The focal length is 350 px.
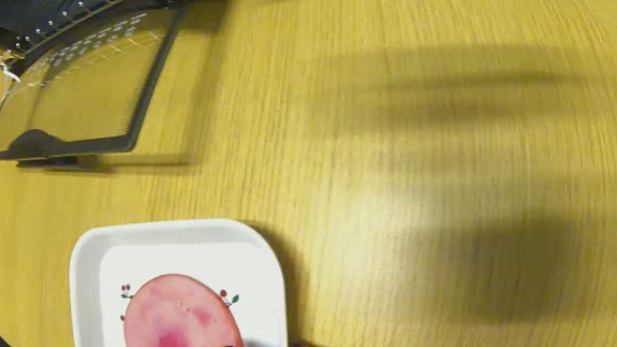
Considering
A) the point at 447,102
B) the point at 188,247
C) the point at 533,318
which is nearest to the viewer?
the point at 533,318

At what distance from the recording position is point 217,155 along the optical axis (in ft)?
0.625

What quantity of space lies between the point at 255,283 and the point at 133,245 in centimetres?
8.5

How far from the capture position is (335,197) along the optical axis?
0.161m

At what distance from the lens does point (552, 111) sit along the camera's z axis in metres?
0.130

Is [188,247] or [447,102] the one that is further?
[188,247]

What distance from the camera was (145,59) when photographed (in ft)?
0.557

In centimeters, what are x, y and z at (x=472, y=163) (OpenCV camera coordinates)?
(7.1, -0.7, 14.1)

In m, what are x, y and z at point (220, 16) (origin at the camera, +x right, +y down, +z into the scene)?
(-0.056, -0.126, 0.215)

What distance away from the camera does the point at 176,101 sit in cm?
21.2

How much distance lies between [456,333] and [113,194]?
22.9 centimetres

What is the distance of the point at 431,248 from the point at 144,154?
0.183 meters

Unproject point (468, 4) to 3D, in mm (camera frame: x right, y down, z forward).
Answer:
(86, -105, 153)

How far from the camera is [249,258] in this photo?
0.162m

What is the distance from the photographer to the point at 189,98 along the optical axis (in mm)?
208

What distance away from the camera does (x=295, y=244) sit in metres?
0.163

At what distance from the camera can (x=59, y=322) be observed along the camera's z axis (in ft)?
0.692

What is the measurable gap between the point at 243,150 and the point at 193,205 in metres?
0.046

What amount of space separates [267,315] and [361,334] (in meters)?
0.045

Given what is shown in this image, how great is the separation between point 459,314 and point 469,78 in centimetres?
12.0

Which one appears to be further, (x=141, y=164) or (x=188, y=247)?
(x=141, y=164)

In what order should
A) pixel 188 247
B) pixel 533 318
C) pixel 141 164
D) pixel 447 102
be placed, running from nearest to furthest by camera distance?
pixel 533 318, pixel 447 102, pixel 188 247, pixel 141 164

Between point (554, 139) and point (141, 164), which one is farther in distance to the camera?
point (141, 164)
